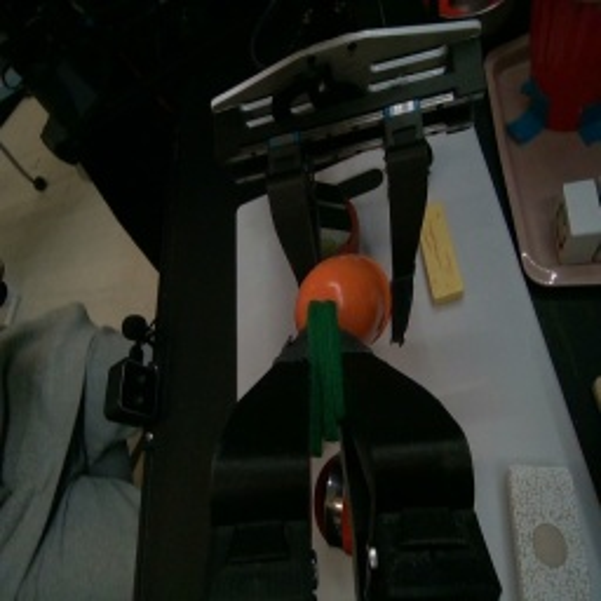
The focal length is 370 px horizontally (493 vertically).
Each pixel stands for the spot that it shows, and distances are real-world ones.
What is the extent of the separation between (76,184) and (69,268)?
0.494m

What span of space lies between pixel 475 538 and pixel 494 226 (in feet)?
0.974

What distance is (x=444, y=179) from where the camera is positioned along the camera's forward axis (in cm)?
35.4

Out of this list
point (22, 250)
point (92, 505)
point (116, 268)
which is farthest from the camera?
point (22, 250)

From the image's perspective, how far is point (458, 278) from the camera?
0.993 feet

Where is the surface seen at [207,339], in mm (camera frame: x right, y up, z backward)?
(-101, -32, -392)

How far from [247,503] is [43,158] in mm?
2945

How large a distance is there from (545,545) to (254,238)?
327 millimetres

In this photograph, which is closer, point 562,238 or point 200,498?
point 562,238

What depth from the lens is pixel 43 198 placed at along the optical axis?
2185mm

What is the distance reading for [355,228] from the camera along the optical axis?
1.083 feet

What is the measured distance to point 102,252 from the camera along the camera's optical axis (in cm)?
177.1

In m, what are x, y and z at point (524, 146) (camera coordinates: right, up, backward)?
(0.201, 0.104, -0.331)

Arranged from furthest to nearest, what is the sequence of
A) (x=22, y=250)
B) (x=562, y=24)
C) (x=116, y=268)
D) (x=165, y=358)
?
1. (x=22, y=250)
2. (x=116, y=268)
3. (x=165, y=358)
4. (x=562, y=24)

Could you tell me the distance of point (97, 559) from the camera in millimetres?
547

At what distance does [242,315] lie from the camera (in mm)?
385

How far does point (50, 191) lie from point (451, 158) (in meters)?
2.492

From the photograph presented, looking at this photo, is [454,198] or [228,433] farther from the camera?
[454,198]

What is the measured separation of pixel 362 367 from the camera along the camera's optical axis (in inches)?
4.09

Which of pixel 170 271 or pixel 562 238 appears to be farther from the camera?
pixel 170 271

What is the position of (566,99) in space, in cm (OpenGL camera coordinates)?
(22.0, 12.4, -30.3)

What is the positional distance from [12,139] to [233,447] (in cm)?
345.8

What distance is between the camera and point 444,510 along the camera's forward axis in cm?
7.0
